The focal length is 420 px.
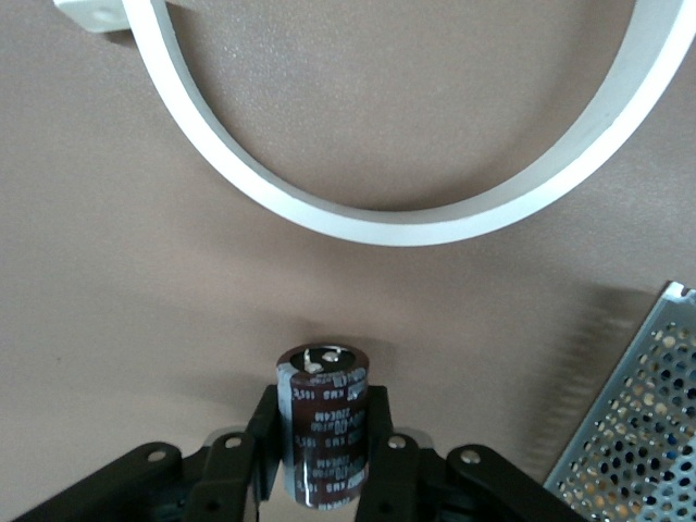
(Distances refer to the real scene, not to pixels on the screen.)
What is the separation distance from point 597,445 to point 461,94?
14.4 cm

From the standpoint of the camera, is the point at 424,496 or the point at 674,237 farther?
the point at 674,237

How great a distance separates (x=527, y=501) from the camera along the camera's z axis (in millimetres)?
93

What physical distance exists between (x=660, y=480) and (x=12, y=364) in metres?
0.241

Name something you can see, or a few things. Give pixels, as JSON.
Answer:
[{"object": "white ring", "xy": [413, 223]}]

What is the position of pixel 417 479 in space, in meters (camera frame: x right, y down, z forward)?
(0.016, 0.051, 0.099)

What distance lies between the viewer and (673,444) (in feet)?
0.452

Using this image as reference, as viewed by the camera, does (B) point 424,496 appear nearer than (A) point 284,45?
Yes

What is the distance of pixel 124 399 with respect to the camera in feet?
0.562

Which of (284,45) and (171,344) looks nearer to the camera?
(284,45)

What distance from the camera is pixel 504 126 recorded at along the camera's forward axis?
145 millimetres

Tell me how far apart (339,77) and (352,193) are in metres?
0.038

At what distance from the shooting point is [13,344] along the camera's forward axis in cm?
16.4

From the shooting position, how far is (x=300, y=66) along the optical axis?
0.139m

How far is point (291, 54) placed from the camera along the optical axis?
13.8 cm

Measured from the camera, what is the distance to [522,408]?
0.174 metres

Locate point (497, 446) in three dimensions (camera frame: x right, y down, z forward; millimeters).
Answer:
(62, 77, 179)

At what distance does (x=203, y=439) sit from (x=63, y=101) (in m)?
0.138
